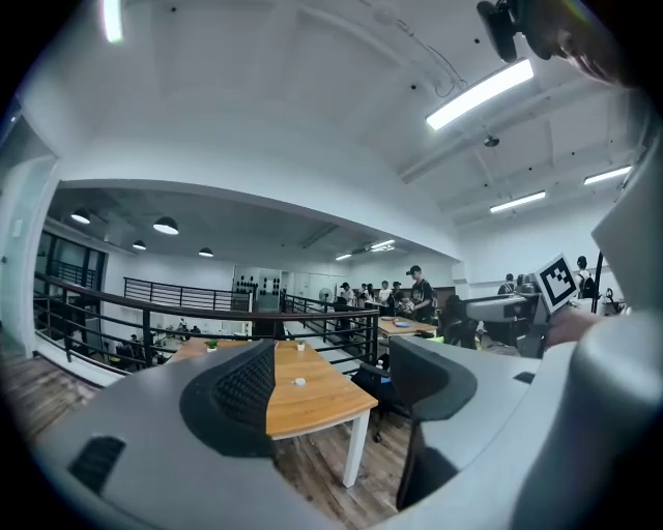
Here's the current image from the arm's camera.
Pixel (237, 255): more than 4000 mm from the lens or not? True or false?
true
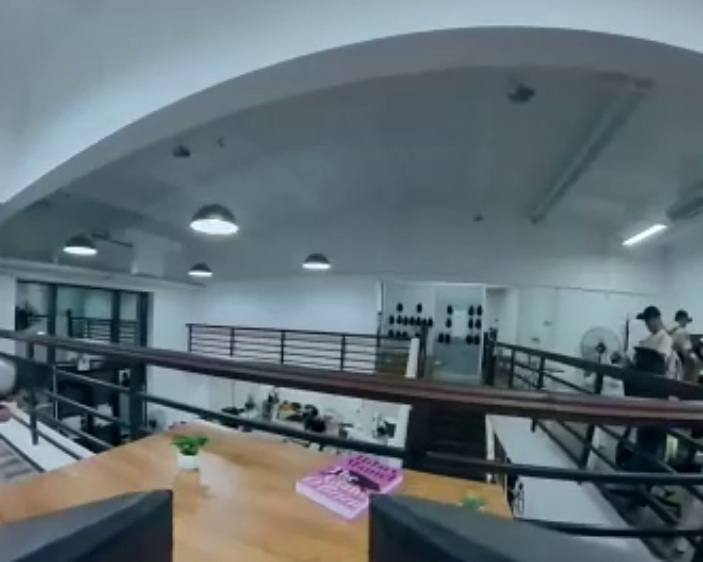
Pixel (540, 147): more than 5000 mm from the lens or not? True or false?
false
